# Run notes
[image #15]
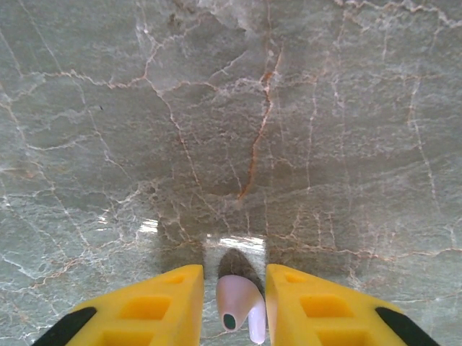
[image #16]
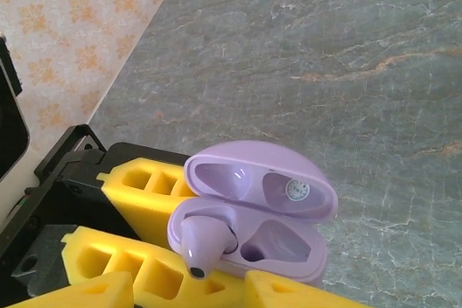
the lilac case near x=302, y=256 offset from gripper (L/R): Right: 3 cm.
